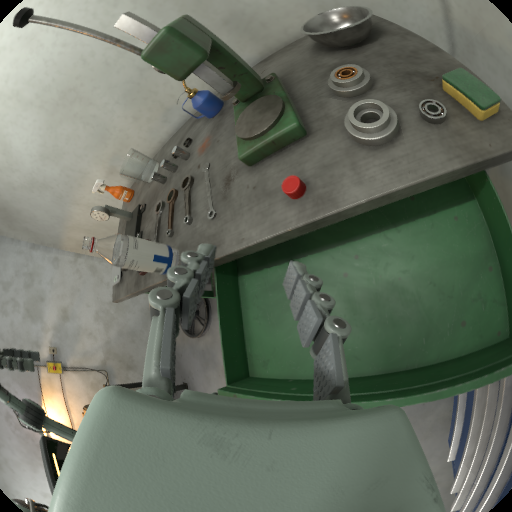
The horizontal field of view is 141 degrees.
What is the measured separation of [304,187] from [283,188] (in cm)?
3.3

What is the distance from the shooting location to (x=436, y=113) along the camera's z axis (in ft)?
0.568

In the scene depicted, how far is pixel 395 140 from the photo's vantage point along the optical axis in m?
0.229

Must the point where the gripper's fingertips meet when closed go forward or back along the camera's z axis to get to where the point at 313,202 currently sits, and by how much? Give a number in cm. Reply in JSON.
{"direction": "forward", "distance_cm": 15.5}

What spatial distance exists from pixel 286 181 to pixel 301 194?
0.104 ft

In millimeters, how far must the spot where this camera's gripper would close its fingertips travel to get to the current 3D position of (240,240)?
240

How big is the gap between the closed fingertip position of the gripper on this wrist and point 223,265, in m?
0.403

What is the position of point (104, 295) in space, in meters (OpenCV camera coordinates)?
(-1.689, 0.440, 1.872)

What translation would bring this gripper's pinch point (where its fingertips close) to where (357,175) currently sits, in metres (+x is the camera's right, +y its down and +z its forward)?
(0.152, -0.132, 0.115)

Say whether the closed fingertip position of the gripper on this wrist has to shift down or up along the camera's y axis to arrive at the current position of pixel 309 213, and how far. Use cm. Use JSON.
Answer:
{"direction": "up", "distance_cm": 7.9}

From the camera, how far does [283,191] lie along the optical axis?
0.316m

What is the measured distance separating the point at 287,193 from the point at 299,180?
0.028 meters

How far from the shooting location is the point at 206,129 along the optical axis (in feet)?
1.873

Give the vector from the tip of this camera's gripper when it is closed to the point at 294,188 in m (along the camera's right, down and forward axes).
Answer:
(0.062, -0.118, 0.154)

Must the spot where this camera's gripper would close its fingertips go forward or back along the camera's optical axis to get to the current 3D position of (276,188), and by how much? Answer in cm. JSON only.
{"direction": "forward", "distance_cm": 20.4}

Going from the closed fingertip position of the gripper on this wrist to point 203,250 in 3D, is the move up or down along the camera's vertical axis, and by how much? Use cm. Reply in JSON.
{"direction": "up", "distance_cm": 1.8}

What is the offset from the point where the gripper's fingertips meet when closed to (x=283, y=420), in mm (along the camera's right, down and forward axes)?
(10, 21, -114)

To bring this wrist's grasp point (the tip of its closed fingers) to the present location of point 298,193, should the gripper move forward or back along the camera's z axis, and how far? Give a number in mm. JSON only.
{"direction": "forward", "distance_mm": 160}

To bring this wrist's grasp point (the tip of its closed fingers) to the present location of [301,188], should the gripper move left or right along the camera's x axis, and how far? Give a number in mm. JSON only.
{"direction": "right", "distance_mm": 74}

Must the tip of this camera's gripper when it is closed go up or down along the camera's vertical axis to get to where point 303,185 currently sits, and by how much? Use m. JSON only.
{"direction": "up", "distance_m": 0.125}
